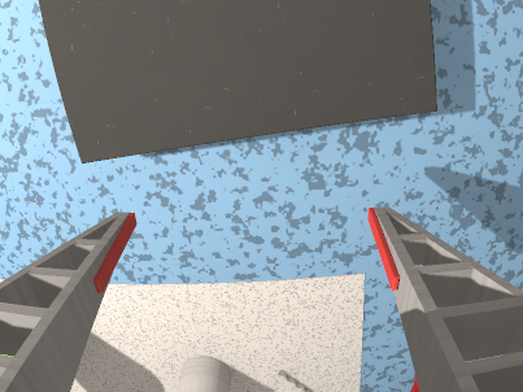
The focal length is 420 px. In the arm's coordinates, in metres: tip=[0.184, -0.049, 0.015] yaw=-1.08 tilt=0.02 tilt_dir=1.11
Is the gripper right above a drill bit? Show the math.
Drill bit: at (296, 383)
Spot straight below the gripper: (264, 115)
Gap right in the image ≈ 0.013 m
Gap up in the image ≈ -0.253 m
Image right, in the arm's axes = (cos(yaw), sin(yaw)) = (cos(-1.08), sin(-1.08)) = (0.471, -0.882)
Image up, in the arm's axes = (-sin(yaw), cos(yaw)) = (0.882, 0.471)
Move = gap right * image right + gap up * image up = 0.013 * (0.471, -0.882) + (-0.253) * (0.882, 0.471) = (-0.217, -0.131) m
New position = tip + move = (0.184, -0.049) + (-0.217, -0.131) = (-0.033, -0.180) m
Distance to move = sqrt((-0.217)^2 + (-0.131)^2) = 0.253 m
Lined up (within 0.02 m)? 0.253 >= 0.02, so no
